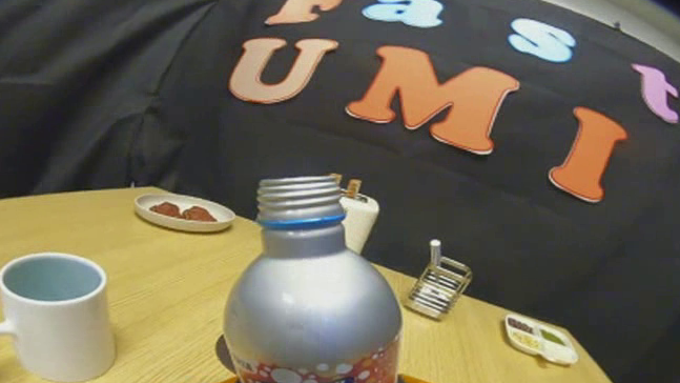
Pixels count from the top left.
- Pick the nearer of the spot at 135,315 and the spot at 291,115.
- The spot at 135,315.
- From where this photo was taken, how far away is the spot at 79,265?
- 19.1 centimeters.
- Tell me the distance from the viewpoint to the spot at 314,156.
- 87.5 centimeters.
- Need depth of the spot at 96,46 from the camera.
- 64.6 centimeters.
- Along the viewing direction, how far away is the spot at 321,154?
- 87.0 centimeters.
- Q: distance between the spot at 135,315 and the spot at 321,154?
- 66.2 centimeters.
- Depth reading at the spot at 265,340?
- 9.3 centimeters.
